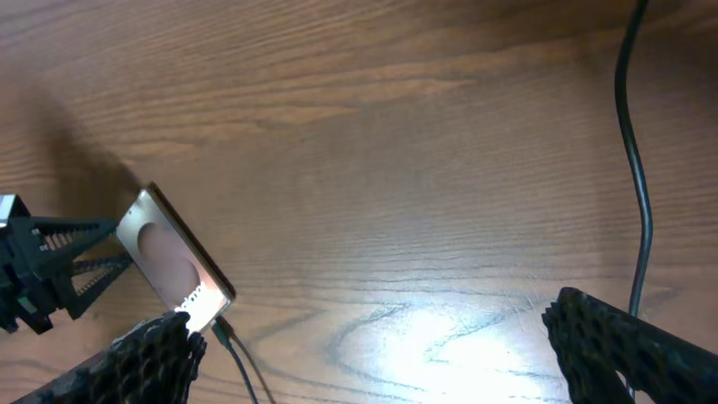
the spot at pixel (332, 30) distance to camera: 33.5 cm
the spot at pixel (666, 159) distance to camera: 25.8 cm
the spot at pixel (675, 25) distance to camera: 25.4 cm
